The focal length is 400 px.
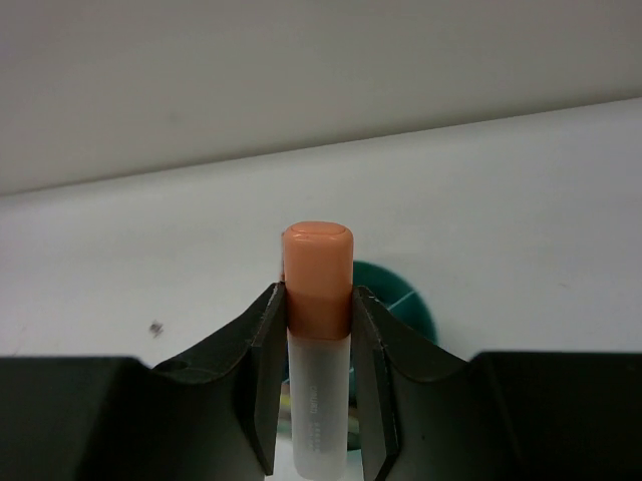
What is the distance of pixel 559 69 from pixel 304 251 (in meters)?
0.471

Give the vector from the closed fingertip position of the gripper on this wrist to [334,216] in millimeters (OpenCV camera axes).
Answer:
(21, -47, 333)

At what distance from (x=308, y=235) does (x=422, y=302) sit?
0.199 m

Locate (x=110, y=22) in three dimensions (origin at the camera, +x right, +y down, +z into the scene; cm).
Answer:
(-22.2, -23.3, 42.0)

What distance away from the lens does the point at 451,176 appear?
1.552 ft

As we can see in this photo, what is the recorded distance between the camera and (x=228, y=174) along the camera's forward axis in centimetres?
56.8

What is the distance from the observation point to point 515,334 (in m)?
0.359

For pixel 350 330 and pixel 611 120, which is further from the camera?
pixel 611 120

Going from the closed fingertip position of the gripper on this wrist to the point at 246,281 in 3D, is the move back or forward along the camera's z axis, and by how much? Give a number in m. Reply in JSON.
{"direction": "forward", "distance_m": 0.313}

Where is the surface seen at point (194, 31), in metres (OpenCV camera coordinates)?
(-0.134, -0.226, 0.426)

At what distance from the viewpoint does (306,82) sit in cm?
47.7

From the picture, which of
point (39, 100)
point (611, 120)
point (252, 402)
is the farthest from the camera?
point (39, 100)

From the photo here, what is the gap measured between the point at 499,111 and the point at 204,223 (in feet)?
1.343

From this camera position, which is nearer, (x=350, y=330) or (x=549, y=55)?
(x=350, y=330)

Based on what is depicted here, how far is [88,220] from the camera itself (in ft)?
1.925

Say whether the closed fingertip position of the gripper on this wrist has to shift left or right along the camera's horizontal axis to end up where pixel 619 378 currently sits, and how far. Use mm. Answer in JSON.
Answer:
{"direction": "right", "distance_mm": 25}

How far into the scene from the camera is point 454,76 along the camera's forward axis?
0.463 metres

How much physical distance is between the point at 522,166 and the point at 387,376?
1.526 ft

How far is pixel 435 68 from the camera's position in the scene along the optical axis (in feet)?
1.492

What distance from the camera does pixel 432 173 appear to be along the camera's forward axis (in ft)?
1.580

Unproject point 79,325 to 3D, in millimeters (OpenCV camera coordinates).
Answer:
(-293, 107, 483)

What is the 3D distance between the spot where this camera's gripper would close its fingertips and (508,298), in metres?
0.297

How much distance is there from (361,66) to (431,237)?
0.214 metres

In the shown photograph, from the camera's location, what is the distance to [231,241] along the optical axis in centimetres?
50.0

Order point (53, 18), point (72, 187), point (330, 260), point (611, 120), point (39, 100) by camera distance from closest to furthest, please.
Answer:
point (330, 260) < point (53, 18) < point (611, 120) < point (39, 100) < point (72, 187)

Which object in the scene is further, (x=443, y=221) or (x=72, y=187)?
(x=72, y=187)

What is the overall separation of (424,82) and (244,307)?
33.8 centimetres
